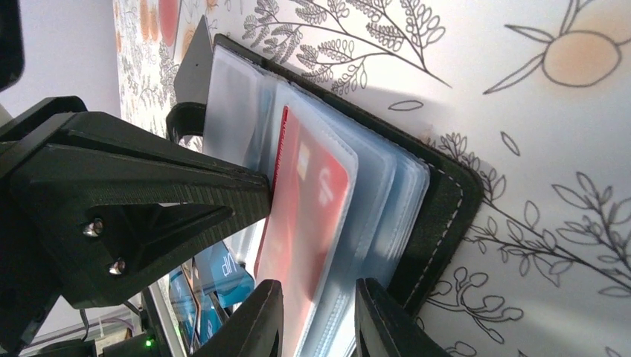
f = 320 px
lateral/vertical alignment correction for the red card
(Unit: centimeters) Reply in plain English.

For a straight-on approach to the red card, shift the end effector 0.4cm to the left and 2.7cm up.

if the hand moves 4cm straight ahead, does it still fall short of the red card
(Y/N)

N

